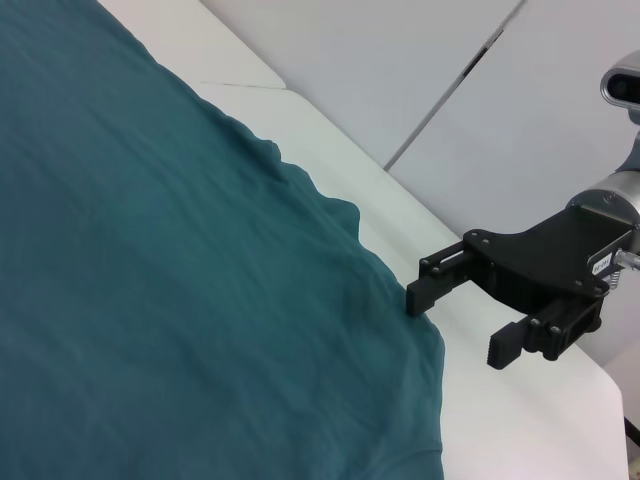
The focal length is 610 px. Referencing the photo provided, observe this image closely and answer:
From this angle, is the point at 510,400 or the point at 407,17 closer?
the point at 510,400

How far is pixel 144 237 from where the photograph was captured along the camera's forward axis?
386mm

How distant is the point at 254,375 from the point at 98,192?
15.5 cm

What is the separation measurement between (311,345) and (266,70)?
0.536 m

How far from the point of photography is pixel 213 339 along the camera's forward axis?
354 mm

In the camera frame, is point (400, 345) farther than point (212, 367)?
Yes

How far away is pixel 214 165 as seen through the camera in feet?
1.700

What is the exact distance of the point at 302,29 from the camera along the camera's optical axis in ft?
2.770

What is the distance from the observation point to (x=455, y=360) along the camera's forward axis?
0.529 m

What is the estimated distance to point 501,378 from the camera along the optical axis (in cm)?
56.0

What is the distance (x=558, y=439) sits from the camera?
1.754ft

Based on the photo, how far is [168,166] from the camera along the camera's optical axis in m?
0.471

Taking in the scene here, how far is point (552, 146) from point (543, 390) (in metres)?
0.309

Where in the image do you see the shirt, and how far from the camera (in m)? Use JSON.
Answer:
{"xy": [150, 250], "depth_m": 0.380}

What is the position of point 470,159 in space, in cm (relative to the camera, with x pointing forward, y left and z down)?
(79.1, -20.4, -11.0)

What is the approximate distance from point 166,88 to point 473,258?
33.0 cm

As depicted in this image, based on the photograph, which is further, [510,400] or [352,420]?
[510,400]

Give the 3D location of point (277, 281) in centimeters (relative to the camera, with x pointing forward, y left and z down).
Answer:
(44.3, 2.6, 2.7)
